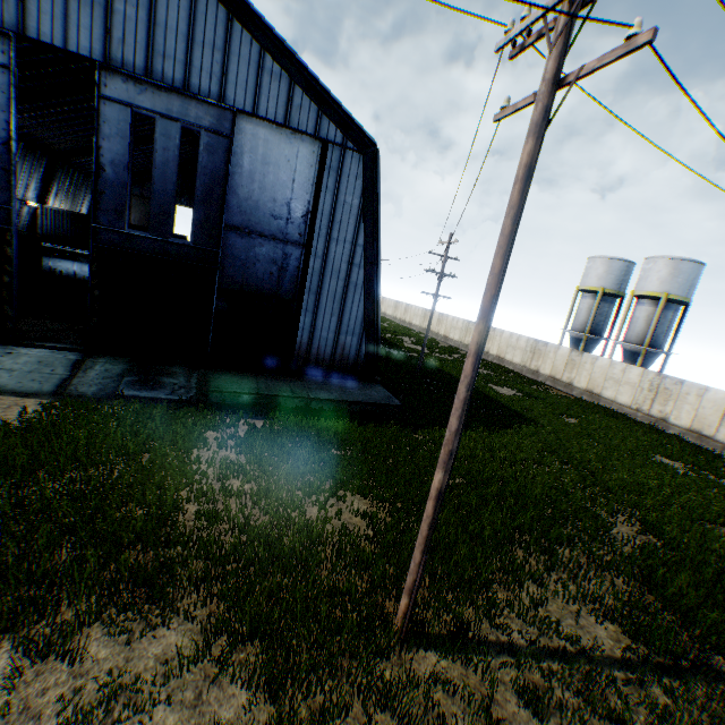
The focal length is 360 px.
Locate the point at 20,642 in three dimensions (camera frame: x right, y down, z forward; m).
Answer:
(-4.58, 3.76, 4.86)

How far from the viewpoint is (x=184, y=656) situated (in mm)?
4957

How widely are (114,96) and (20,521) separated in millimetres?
14410

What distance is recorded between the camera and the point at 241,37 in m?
13.9

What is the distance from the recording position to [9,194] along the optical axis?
12.9 m

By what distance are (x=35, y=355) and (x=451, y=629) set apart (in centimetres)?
1626

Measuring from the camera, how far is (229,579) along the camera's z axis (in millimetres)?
6348

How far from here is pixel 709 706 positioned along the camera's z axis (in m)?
6.12

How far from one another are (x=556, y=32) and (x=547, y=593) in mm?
9815

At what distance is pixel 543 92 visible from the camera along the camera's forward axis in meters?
4.43

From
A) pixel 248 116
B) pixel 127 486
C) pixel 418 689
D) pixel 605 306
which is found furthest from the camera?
pixel 605 306

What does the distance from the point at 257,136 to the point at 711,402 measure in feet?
93.4

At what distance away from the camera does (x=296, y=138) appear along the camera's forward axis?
50.5 feet

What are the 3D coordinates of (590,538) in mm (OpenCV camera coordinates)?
(6223, 4802, 9883)

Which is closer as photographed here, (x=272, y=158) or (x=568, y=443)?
(x=272, y=158)

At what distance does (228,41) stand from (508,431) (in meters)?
19.9

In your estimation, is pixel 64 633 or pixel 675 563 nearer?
pixel 64 633

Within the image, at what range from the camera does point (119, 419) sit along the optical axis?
10820 millimetres

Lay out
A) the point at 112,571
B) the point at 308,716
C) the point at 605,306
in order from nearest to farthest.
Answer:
1. the point at 308,716
2. the point at 112,571
3. the point at 605,306

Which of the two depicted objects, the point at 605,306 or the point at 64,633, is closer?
the point at 64,633

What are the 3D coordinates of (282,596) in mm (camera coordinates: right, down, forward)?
(-1398, 4094, 6344)

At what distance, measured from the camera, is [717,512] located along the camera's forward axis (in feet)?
42.4

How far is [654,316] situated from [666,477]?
21.6 m
